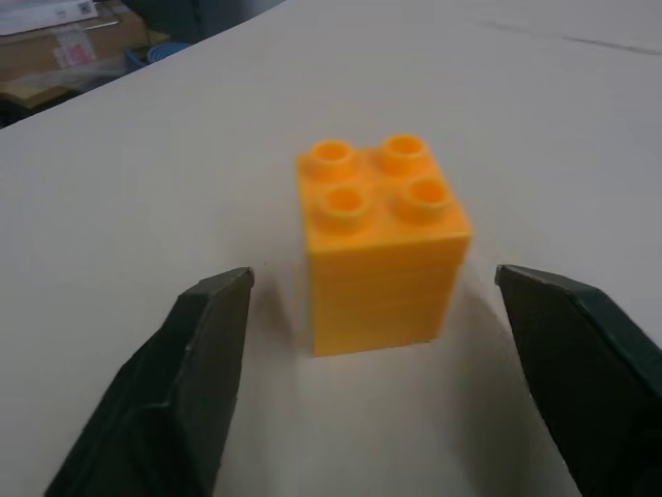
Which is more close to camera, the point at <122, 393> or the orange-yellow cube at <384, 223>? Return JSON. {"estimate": "point at <122, 393>"}
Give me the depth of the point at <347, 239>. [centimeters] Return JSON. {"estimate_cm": 7.8}
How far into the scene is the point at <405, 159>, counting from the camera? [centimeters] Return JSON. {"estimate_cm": 8.9}
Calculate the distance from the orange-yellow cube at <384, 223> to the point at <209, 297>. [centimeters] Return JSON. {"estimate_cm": 3.6}
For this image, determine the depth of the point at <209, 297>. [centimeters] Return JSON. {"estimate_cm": 7.3}
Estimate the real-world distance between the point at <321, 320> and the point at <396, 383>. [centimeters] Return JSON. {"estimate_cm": 2.3}
